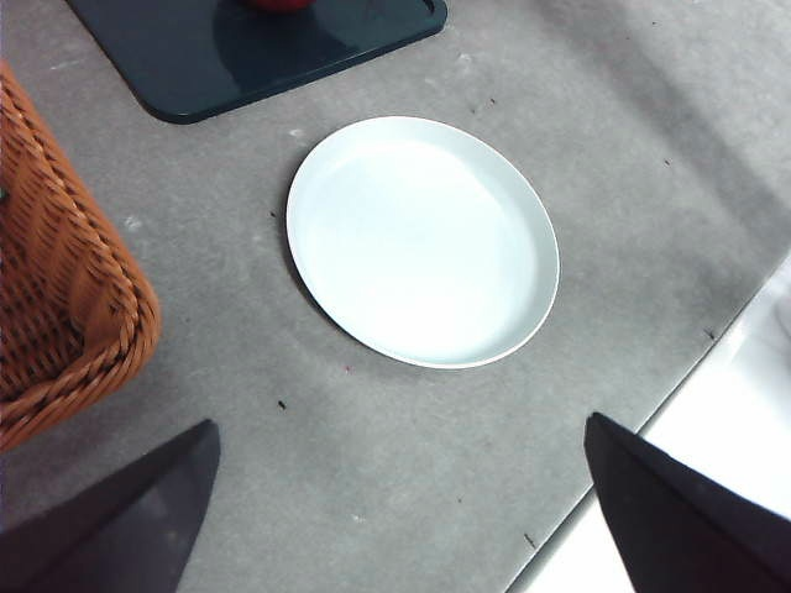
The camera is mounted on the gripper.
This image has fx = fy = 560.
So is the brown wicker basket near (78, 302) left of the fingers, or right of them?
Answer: Left.
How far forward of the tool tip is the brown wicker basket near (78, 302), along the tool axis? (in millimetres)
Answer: 151 millimetres.
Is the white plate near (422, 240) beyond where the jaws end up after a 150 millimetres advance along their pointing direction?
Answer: Yes.
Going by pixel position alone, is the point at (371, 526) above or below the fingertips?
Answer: Below.
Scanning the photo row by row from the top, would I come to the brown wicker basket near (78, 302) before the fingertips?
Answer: Yes.
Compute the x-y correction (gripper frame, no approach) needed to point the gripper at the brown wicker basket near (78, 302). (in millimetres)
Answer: Left by 159 millimetres / down by 27 millimetres.
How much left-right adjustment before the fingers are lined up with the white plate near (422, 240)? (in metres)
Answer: Right by 0.01 metres.
